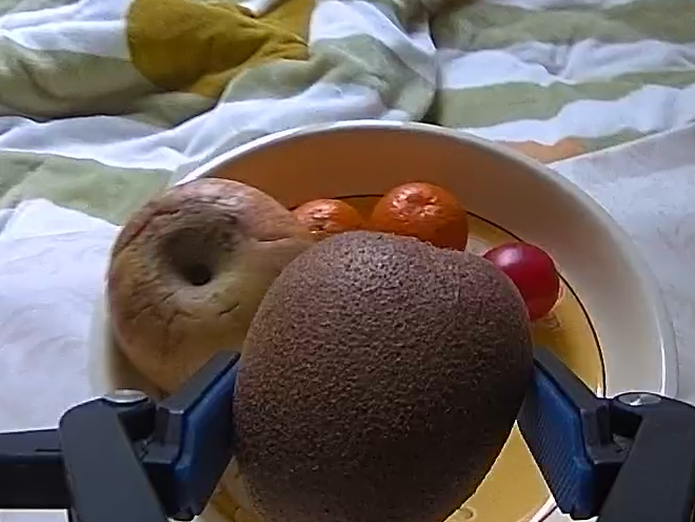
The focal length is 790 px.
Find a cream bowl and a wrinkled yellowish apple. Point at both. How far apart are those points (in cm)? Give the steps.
Cream bowl: pixel (638, 294), depth ≈ 27.4 cm
Wrinkled yellowish apple: pixel (196, 287), depth ≈ 22.9 cm
Offset across the image ≈ 14.9 cm
Depth offset = 27.4 - 22.9 = 4.5 cm
Straight-line distance = sqrt(offset across the image^2 + depth offset^2) = sqrt(14.9^2 + 4.5^2) = 15.6 cm
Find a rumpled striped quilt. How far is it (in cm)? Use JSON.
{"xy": [68, 1], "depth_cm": 69.0}
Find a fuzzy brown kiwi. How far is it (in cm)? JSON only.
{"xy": [378, 394], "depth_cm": 11.4}
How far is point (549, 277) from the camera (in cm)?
28.4
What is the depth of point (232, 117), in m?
0.58
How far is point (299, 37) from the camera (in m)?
0.68
